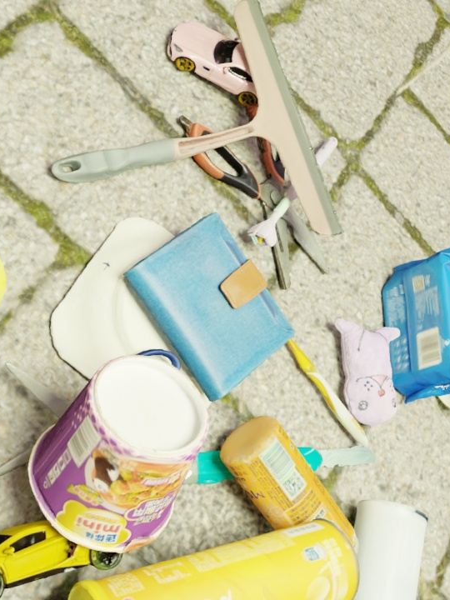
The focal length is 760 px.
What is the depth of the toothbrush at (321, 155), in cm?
78.2
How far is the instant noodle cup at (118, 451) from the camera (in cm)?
52.4
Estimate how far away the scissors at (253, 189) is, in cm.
77.9
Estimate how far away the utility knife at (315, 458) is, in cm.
70.5
